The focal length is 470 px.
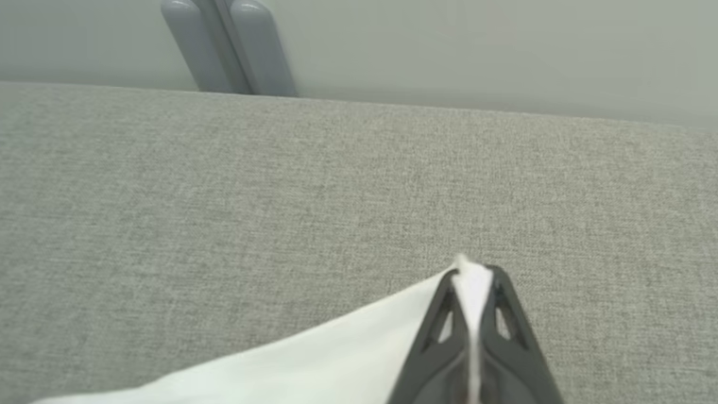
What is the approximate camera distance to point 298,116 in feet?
0.75

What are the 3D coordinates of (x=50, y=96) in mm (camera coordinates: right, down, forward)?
(-144, -49, 254)

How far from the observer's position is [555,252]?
170mm

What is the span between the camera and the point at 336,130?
0.727ft

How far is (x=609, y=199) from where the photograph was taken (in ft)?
0.61

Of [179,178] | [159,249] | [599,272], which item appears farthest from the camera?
[179,178]

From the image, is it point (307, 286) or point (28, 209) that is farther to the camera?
point (28, 209)

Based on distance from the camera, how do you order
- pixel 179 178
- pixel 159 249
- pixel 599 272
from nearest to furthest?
1. pixel 599 272
2. pixel 159 249
3. pixel 179 178

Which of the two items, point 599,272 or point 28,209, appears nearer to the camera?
point 599,272

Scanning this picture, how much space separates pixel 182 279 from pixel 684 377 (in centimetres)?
17.8

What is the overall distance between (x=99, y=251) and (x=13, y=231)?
0.04m

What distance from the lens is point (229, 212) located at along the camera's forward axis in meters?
0.19

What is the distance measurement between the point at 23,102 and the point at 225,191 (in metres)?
0.12

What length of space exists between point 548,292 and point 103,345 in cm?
15.0

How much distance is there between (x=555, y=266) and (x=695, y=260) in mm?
61

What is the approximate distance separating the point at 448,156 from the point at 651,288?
0.10 meters

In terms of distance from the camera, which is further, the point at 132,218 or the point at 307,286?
the point at 132,218

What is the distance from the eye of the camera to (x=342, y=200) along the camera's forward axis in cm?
19.3

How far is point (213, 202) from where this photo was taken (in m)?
0.20

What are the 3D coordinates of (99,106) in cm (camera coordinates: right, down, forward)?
(-11.7, -4.3, 24.4)

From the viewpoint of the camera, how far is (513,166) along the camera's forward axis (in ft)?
0.66

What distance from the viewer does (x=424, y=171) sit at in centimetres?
20.1

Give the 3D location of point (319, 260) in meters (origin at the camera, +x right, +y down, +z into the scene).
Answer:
(-0.014, 0.022, 0.175)
